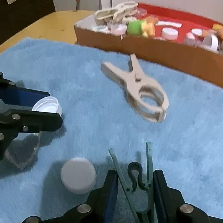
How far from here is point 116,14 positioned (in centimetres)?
28.3

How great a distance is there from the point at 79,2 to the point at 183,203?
162.8cm

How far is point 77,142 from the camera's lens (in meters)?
0.175

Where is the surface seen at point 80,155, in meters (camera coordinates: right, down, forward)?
(-0.031, 0.042, 0.165)

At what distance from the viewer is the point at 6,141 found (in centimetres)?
9.9

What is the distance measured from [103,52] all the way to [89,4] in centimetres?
137.4

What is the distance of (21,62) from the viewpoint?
30.3 cm

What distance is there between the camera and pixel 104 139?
0.174m

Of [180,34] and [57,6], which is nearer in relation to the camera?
[180,34]

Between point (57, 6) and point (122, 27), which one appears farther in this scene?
point (57, 6)

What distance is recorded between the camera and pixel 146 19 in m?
0.335

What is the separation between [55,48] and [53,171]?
0.244 metres

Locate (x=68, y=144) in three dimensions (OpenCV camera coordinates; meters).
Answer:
(-0.046, 0.033, 0.175)

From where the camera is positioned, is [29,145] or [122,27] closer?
[29,145]

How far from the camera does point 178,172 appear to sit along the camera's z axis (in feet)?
0.467

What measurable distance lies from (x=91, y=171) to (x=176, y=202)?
85mm

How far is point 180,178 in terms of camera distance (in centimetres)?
13.8
